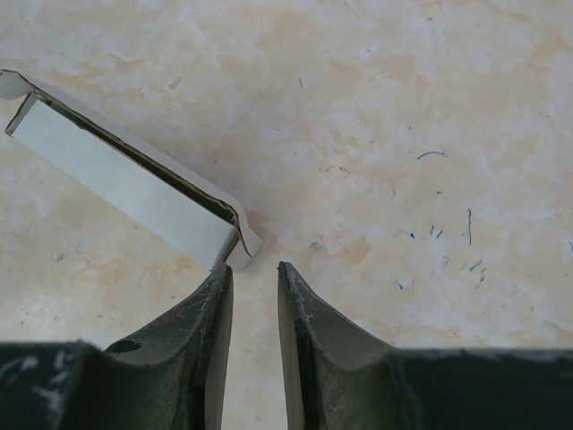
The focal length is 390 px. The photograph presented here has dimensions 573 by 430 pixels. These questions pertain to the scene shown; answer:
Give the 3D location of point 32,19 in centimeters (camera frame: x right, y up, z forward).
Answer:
(-19.6, 15.1, 28.6)

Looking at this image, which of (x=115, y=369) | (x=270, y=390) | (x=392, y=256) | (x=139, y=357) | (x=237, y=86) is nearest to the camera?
(x=115, y=369)

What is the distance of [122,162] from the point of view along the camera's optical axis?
17.7cm

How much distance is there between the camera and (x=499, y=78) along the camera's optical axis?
0.940ft

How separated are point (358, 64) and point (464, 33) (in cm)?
8.4

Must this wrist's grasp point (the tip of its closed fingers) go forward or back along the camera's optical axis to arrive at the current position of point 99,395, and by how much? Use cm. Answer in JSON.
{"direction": "back", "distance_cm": 11.0}

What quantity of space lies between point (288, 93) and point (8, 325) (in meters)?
0.244

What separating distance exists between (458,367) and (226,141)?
9.88 inches

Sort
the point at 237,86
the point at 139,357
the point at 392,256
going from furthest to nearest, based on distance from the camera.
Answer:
the point at 237,86 > the point at 392,256 > the point at 139,357

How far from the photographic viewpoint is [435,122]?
0.910ft

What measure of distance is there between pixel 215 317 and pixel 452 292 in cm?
19.7

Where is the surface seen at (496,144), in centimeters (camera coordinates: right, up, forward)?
(14.5, 4.9, 27.5)

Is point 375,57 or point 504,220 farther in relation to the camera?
point 375,57

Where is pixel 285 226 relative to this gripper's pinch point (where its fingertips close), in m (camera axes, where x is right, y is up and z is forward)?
(0.011, 0.014, 0.109)

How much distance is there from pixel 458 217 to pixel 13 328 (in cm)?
30.0

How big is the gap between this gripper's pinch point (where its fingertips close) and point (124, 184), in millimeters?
79

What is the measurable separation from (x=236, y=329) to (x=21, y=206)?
170 mm

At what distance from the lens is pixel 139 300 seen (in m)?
0.244

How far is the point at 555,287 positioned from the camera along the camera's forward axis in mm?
255

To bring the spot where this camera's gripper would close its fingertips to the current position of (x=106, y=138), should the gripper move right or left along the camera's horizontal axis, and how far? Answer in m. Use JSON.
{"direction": "left", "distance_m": 0.074}

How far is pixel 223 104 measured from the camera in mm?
275

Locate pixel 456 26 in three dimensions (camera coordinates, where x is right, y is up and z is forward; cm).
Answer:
(12.6, 14.1, 29.5)

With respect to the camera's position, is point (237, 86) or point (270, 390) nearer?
point (270, 390)

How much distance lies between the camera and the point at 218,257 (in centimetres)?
17.4

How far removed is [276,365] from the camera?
9.39 inches

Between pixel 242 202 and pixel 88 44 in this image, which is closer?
pixel 242 202

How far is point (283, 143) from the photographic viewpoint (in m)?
0.270
